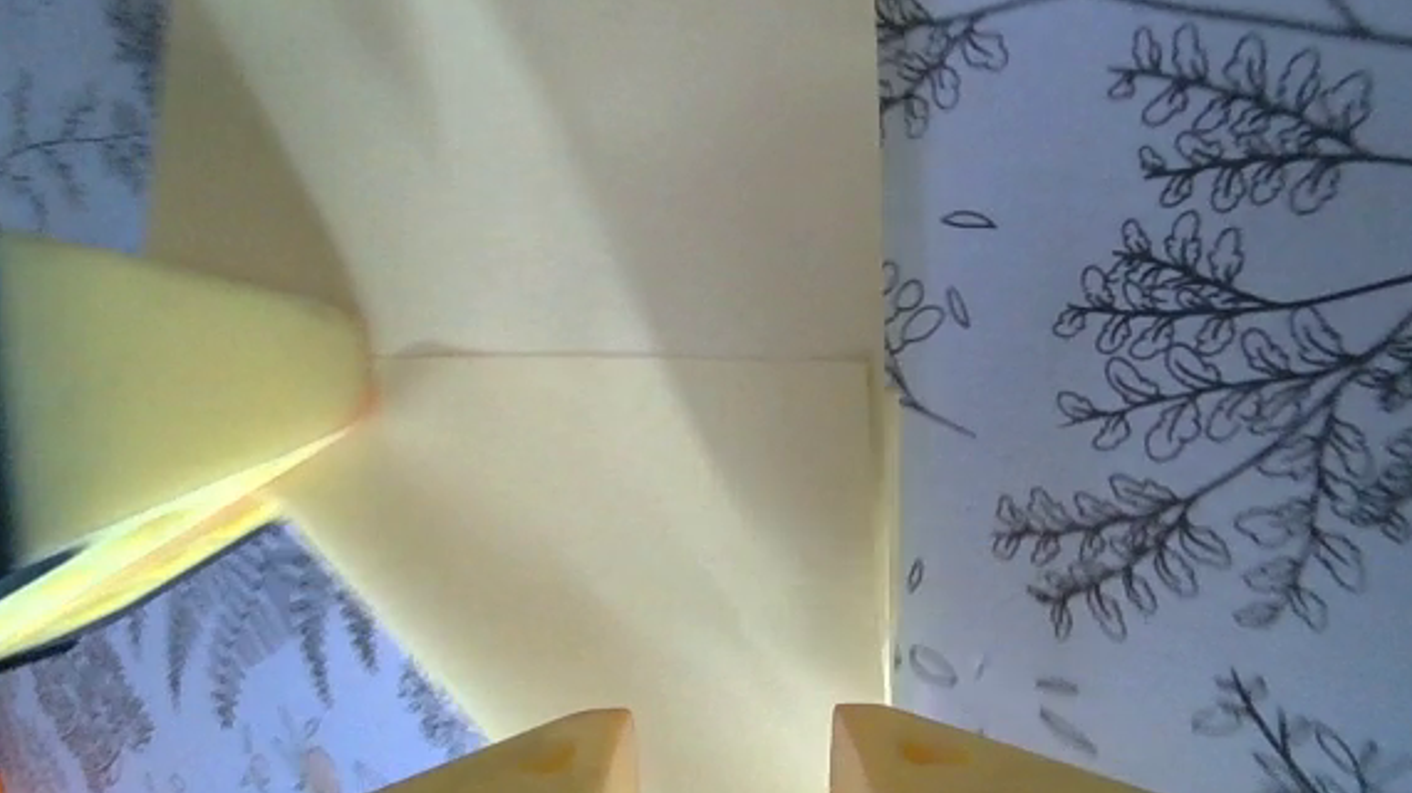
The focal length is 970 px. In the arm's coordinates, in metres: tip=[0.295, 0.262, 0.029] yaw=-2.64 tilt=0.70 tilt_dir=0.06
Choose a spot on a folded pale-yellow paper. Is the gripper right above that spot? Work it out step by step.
Folded pale-yellow paper: at (618, 164)
Going straight down, the gripper lands at: (818, 694)
Offset right in the image: about -0.026 m
Offset up in the image: about 0.057 m
Image right, in the arm's axes = (cos(yaw), sin(yaw)) = (cos(-2.64), sin(-2.64)) = (-0.877, -0.481)
Image up, in the arm's axes = (-sin(yaw), cos(yaw)) = (0.481, -0.877)
Move = offset right * image right + offset up * image up = -0.026 * (-0.877, -0.481) + 0.057 * (0.481, -0.877) = (0.050, -0.037) m
Target = tip + move = (0.295, 0.262) + (0.050, -0.037) = (0.345, 0.225) m
Distance to move = sqrt(0.050^2 + (-0.037)^2) = 0.062 m
Lined up (within 0.02 m)? 0.062 >= 0.02, so no
